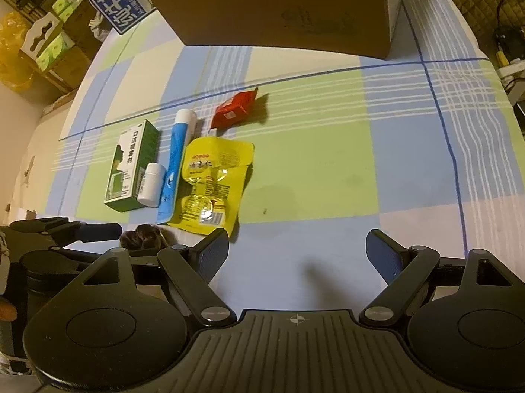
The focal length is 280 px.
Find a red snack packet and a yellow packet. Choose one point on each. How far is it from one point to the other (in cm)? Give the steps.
Red snack packet: pixel (236, 108), depth ≈ 29.4 cm
Yellow packet: pixel (215, 163), depth ≈ 28.2 cm
Gap across the image ≈ 6.3 cm
Depth gap = 29.4 − 28.2 = 1.2 cm
Total distance = √(gap across the image² + depth gap²) = √(6.3² + 1.2²) = 6.4 cm
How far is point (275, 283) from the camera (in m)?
0.230
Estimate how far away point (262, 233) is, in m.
0.253
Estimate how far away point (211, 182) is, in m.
0.272
